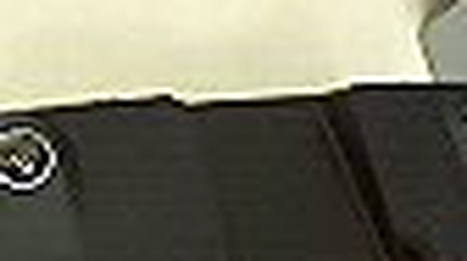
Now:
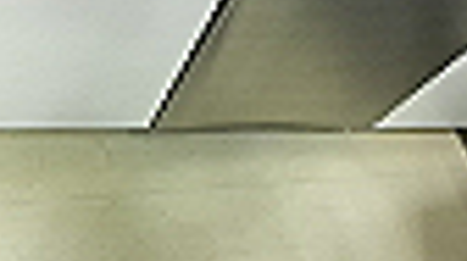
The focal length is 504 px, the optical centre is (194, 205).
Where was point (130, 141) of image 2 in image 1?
out of view
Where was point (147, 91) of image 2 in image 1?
out of view
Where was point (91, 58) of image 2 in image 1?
out of view
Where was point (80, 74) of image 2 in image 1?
out of view
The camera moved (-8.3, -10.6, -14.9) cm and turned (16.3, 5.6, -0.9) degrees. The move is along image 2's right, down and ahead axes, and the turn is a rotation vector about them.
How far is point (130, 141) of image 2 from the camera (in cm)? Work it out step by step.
In image 1: out of view, so can't triangulate
Estimated depth ≈ 108.5 cm
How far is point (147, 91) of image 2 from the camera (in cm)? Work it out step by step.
In image 1: out of view, so can't triangulate
Estimated depth ≈ 89.7 cm
